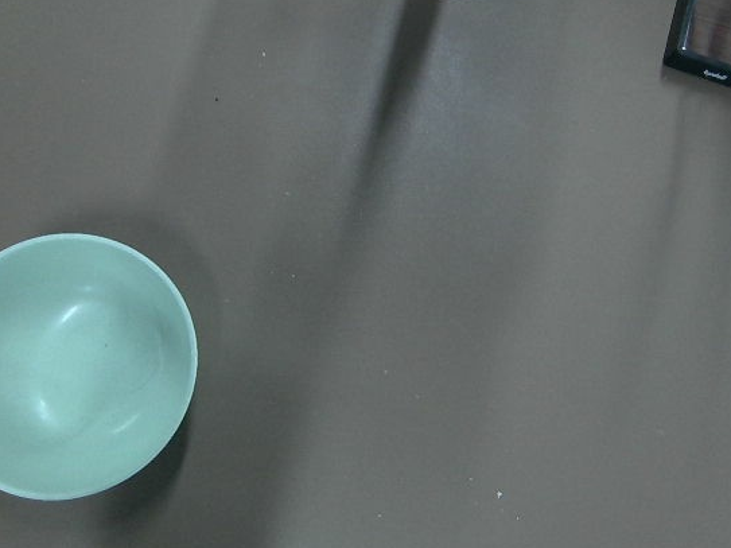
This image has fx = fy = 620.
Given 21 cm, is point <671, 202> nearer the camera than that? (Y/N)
N
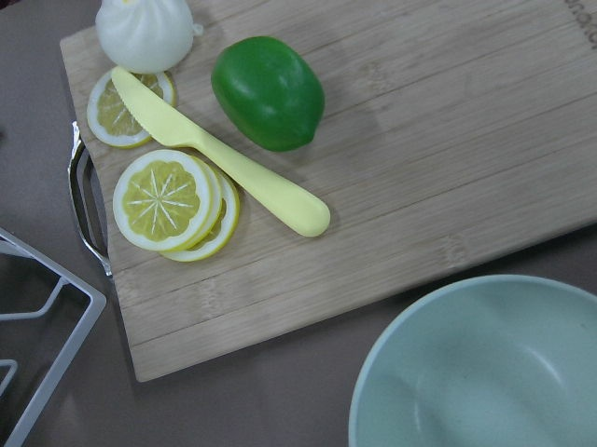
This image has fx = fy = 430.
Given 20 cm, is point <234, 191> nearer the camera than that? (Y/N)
N
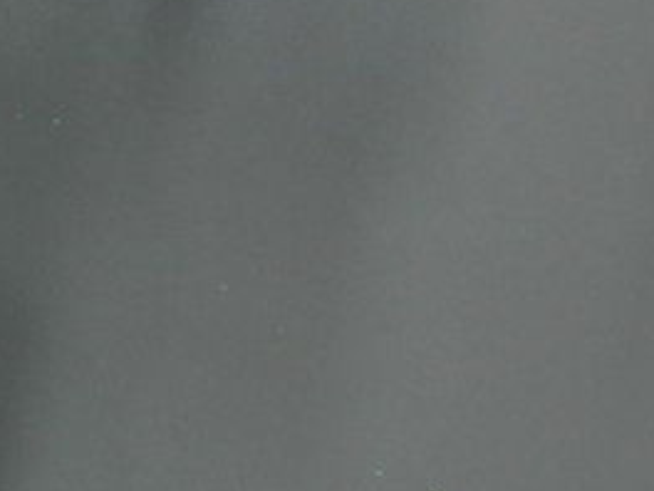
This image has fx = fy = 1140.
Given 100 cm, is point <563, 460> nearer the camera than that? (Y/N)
Y
